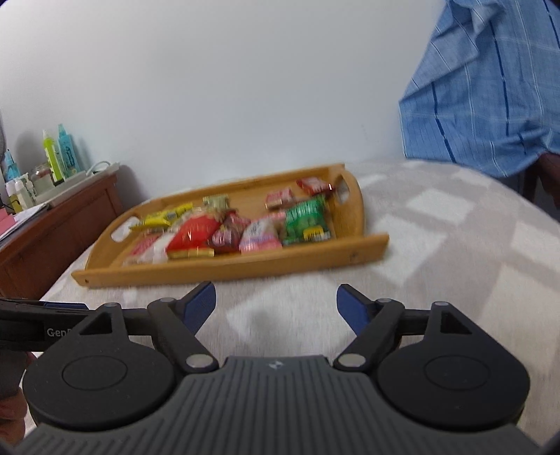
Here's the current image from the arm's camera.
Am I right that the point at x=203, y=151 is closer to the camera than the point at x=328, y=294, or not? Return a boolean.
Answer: false
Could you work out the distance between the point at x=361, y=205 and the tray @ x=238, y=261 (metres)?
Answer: roughly 0.130 m
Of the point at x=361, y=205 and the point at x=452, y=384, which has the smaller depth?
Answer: the point at x=452, y=384
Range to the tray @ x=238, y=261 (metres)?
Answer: roughly 0.227 m
